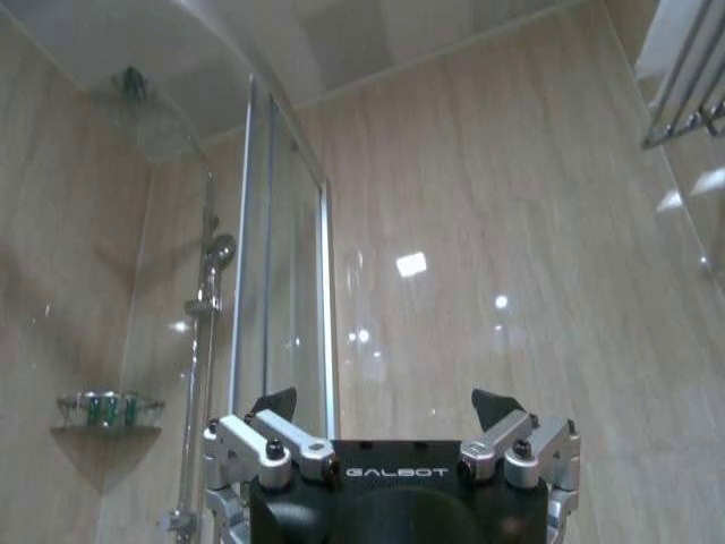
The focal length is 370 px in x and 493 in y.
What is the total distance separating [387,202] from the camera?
1.234 meters

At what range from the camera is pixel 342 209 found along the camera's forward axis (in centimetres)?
127.8

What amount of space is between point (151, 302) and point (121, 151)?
1.634ft

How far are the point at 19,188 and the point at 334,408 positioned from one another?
1075mm

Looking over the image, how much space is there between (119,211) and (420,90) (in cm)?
120.7

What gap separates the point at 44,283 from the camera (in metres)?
1.123

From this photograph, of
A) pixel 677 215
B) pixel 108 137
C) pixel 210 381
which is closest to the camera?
pixel 677 215

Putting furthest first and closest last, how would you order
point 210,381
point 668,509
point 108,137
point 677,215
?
point 108,137, point 210,381, point 677,215, point 668,509

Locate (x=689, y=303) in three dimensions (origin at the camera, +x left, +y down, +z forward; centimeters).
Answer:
(-77.3, 5.1, 88.0)

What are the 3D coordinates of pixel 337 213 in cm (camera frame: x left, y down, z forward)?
(10.4, -16.1, 128.0)

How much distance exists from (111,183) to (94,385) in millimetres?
584

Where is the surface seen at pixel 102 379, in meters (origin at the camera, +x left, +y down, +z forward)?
(0.897, 0.264, 1.238)

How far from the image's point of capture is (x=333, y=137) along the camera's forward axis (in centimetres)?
139.8

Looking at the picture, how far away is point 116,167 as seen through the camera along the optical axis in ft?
4.743

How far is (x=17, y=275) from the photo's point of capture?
1.058m

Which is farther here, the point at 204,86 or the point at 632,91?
the point at 204,86

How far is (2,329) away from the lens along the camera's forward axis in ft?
3.359

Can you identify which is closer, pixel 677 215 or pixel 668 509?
pixel 668 509

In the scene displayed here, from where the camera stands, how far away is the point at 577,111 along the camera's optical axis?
3.755ft

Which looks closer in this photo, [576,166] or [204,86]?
[576,166]

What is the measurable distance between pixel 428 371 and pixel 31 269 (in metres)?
1.196

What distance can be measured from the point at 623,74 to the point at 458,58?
1.715ft

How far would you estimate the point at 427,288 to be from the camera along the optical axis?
1.093 m
